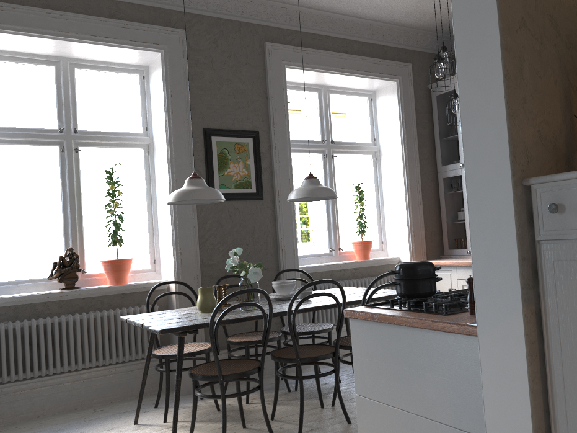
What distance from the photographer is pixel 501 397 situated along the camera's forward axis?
1576mm

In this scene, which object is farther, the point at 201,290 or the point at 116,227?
the point at 116,227

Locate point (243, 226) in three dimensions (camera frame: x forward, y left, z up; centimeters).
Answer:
(481, 39, -8)

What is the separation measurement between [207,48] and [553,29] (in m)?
3.56

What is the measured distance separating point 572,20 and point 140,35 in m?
3.55

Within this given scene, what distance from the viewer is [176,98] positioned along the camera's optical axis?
456 cm

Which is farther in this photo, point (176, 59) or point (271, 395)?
point (176, 59)

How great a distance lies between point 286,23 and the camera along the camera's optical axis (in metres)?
5.16

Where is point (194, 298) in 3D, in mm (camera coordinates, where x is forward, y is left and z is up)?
(4518, 759, -663)

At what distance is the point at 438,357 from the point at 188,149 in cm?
320

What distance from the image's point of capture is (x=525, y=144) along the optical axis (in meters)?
1.55

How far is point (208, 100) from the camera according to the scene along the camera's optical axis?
4.73m

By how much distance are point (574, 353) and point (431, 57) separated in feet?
17.0

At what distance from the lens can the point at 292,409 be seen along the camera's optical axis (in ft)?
12.4

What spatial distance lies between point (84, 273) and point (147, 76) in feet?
5.78

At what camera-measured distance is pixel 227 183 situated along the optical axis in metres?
4.76

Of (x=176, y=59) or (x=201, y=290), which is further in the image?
(x=176, y=59)

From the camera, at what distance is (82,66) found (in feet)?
15.2

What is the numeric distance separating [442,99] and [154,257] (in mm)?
3390

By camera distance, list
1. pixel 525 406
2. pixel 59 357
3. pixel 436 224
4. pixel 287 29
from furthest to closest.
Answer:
pixel 436 224
pixel 287 29
pixel 59 357
pixel 525 406

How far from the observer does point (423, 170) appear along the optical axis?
5889mm

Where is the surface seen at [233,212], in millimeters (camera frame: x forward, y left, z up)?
(4769, 473, 35)

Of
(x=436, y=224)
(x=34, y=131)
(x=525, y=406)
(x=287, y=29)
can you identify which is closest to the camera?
(x=525, y=406)
